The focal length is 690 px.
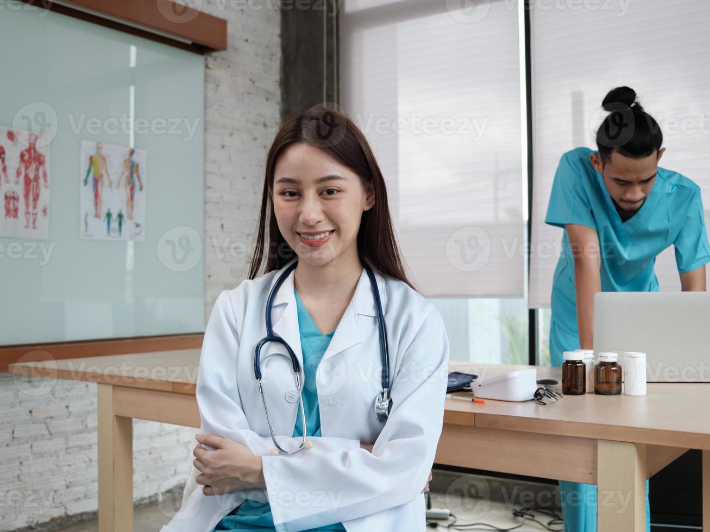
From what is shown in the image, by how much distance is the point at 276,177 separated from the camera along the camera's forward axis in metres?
1.45

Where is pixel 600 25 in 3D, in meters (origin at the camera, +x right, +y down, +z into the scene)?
(1.24, -1.22, 3.50)

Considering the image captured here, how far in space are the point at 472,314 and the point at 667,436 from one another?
2.62m

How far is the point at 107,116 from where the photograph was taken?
359 cm

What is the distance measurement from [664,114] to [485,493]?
2132mm

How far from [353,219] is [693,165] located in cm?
245

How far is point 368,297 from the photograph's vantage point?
4.86 feet

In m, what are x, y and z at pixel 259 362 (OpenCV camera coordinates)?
(-0.19, 0.19, 1.39)

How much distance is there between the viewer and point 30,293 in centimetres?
325

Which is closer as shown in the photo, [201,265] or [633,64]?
[633,64]

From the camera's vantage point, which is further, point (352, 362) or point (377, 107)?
point (377, 107)

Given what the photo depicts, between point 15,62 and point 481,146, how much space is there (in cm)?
237

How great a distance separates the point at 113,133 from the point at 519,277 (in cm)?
226

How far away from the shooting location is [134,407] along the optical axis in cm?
225

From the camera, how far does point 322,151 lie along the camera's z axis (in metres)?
1.41

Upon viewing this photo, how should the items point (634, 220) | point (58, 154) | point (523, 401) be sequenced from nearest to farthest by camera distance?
point (523, 401) → point (634, 220) → point (58, 154)

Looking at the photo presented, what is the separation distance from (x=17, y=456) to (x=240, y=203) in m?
1.91

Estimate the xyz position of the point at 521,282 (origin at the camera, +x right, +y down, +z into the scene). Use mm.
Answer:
(888, 89, 3697)

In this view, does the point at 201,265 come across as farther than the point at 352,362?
Yes

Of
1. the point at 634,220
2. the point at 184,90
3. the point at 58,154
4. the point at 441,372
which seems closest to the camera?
the point at 441,372

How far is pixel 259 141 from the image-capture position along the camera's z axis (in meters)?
4.49

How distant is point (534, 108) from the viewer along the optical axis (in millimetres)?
3685

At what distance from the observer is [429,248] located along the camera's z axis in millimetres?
4020
